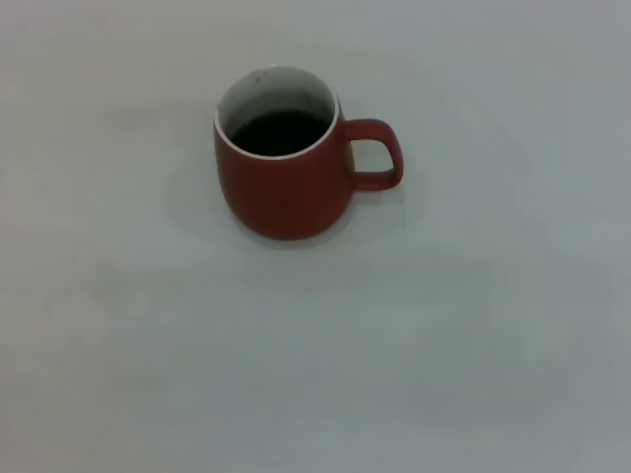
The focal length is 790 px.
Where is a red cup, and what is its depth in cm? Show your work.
Position in the image: (287, 157)
Edge pixels: (250, 74), (341, 216)
Span in pixels = √((341 − 250)² + (216 − 74)²) = 169 px
Physical span ≈ 11.3 cm
Depth = focal length × physical span ÷ span in pixels = 790 × 11.3 ÷ 169 = 52.8 cm
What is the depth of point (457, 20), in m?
0.685
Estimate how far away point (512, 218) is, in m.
0.584
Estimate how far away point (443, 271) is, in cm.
55.9
